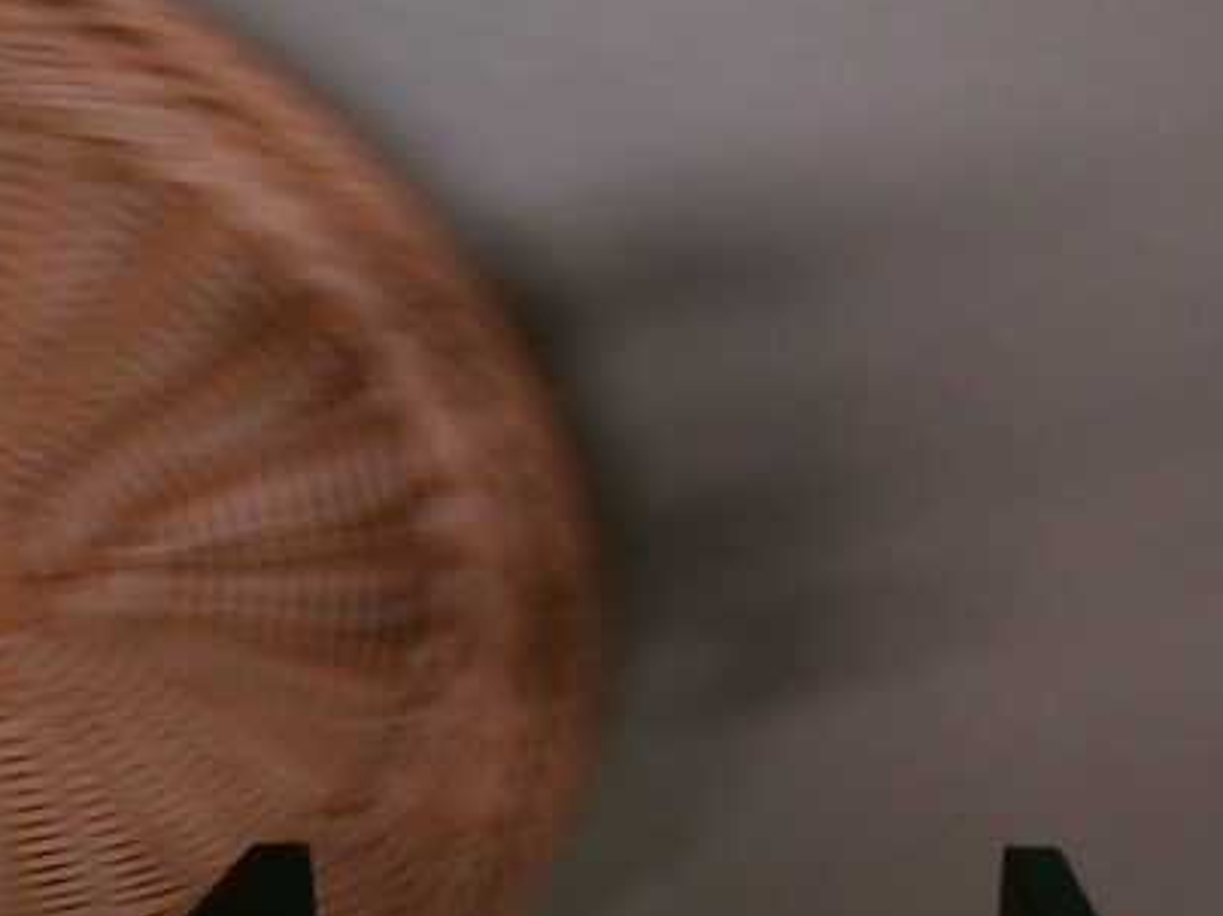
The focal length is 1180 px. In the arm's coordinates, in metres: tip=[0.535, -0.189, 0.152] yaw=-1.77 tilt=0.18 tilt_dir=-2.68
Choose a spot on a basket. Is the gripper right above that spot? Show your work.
Basket: at (53, 535)
Spot straight below the gripper: (638, 517)
Gap right in the image ≈ -0.139 m
Gap up in the image ≈ 0.006 m
Image right, in the arm's axes = (cos(yaw), sin(yaw)) = (cos(-1.77), sin(-1.77)) = (-0.198, -0.980)
Image up, in the arm's axes = (-sin(yaw), cos(yaw)) = (0.980, -0.198)
Move = gap right · image right + gap up · image up = -0.139 · (-0.198, -0.980) + 0.006 · (0.980, -0.198) = (0.033, 0.135) m
Target = tip + move = (0.535, -0.189) + (0.033, 0.135) = (0.568, -0.054) m
Distance to move = √(0.033² + 0.135²) = 0.139 m
Lined up (within 0.02 m)? 0.139 ≥ 0.02, so no
